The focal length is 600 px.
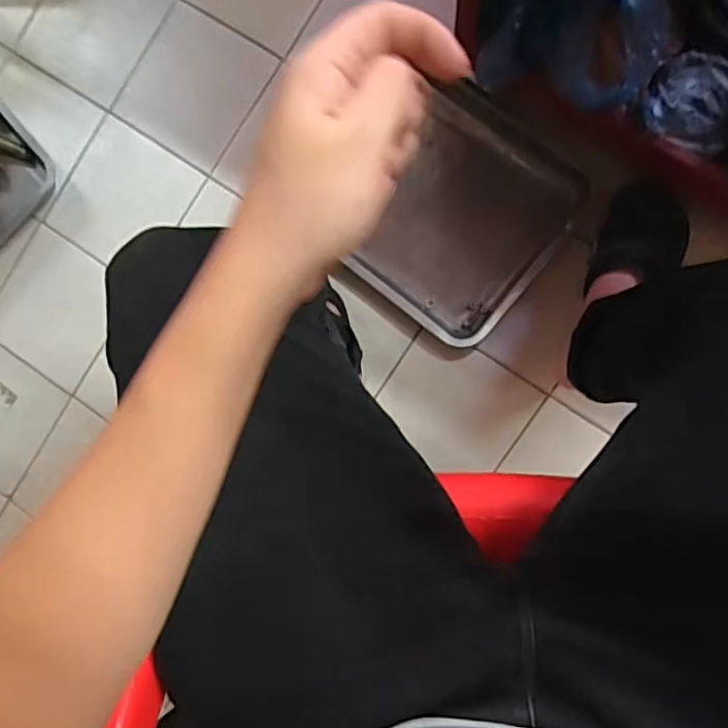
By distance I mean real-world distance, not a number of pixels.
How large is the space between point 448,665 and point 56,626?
209mm

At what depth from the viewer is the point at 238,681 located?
28.8 cm

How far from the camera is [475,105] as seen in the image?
2.874 feet

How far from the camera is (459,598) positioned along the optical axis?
0.334 m

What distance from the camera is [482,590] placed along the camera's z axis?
0.338 metres

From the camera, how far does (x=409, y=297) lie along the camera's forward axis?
0.871 metres

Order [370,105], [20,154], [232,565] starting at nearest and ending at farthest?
[370,105], [232,565], [20,154]

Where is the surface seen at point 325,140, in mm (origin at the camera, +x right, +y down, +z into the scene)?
(-16, -80, 235)

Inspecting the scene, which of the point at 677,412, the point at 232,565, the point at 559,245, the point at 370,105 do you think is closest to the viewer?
the point at 370,105

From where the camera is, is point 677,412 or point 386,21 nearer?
point 386,21

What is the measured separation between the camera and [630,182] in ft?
2.697

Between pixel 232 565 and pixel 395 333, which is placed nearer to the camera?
pixel 232 565

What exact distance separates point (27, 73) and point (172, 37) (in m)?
0.225

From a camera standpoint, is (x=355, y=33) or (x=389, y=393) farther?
(x=389, y=393)

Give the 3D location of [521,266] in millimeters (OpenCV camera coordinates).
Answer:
(208, -122, 858)

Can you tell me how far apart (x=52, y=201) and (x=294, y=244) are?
84.0cm

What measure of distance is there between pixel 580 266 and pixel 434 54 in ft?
2.097

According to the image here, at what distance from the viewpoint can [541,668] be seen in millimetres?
312

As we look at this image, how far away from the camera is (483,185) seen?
2.915ft

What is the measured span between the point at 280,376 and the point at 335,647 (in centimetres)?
15.8

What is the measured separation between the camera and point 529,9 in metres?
0.747

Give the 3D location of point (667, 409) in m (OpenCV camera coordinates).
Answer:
(0.186, 0.032, 0.385)

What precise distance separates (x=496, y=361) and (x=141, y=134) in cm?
62.3
